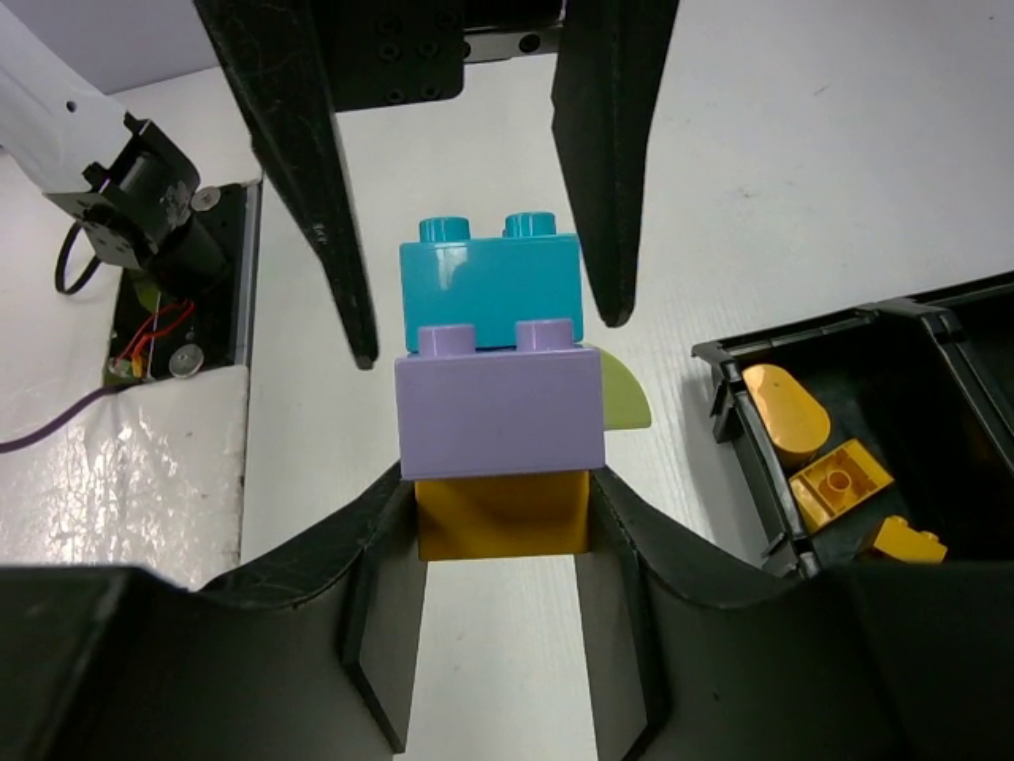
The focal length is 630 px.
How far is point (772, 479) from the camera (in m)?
0.317
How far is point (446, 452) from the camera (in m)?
0.097
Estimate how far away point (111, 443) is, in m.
0.485
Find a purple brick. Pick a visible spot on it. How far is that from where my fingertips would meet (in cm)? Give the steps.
Where the fingertips would meet: pixel (501, 465), depth ≈ 14.9 cm
Purple brick: pixel (480, 413), depth ≈ 9.7 cm
Forward = object depth − fingertip depth = 9.7 − 14.9 = -5.2 cm
Right of the fingertips ≈ -0.3 cm
Down from the fingertips ≈ -1.5 cm
Distance = √(forward² + right² + down²) = √((-5.2)² + (-0.3)² + (-1.5)²) = 5.4 cm
